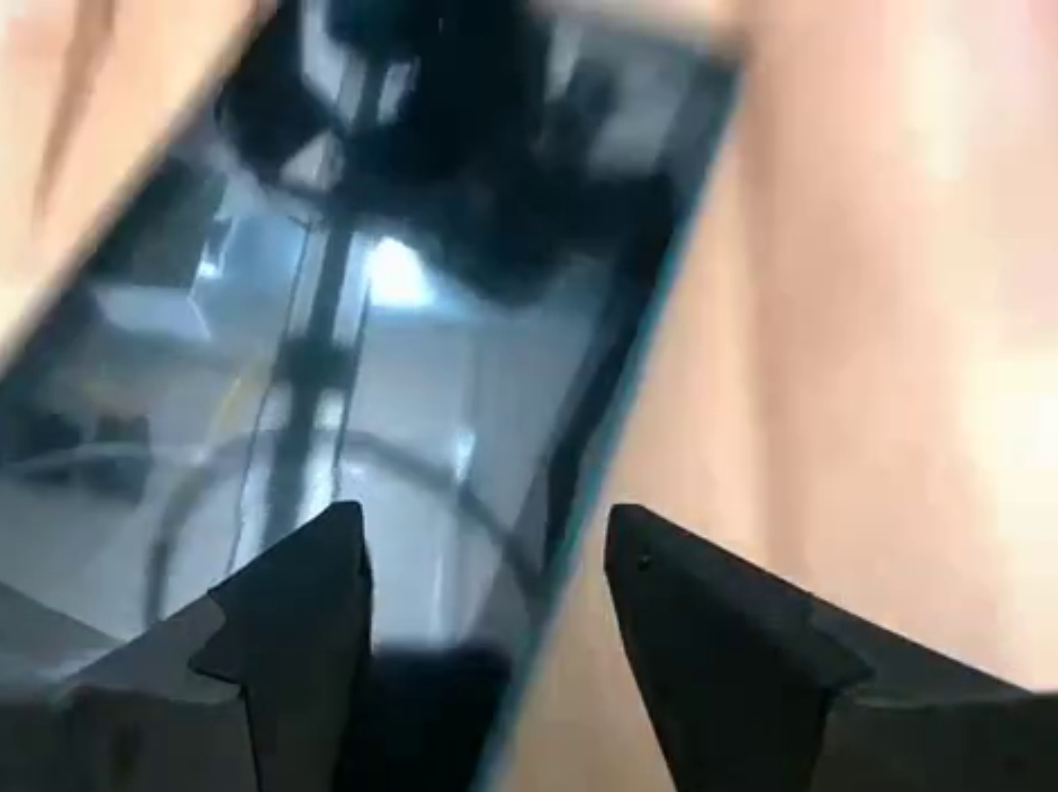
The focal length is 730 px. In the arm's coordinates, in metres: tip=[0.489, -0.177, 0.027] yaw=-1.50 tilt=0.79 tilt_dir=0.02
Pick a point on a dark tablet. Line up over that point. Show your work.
Dark tablet: pixel (314, 345)
Spot straight below the gripper: (475, 580)
Offset right in the image ≈ -0.032 m
Offset up in the image ≈ 0.047 m
Image right, in the arm's axes = (cos(yaw), sin(yaw)) = (cos(-1.50), sin(-1.50)) = (0.071, -0.997)
Image up, in the arm's axes = (-sin(yaw), cos(yaw)) = (0.997, 0.071)
Move = offset right × image right + offset up × image up = -0.032 × (0.071, -0.997) + 0.047 × (0.997, 0.071) = (0.045, 0.035) m
Target = tip + move = (0.489, -0.177) + (0.045, 0.035) = (0.534, -0.142) m
Distance to move = √(0.045² + 0.035²) = 0.057 m
Lined up already (within 0.02 m)? 0.057 ≥ 0.02, so no
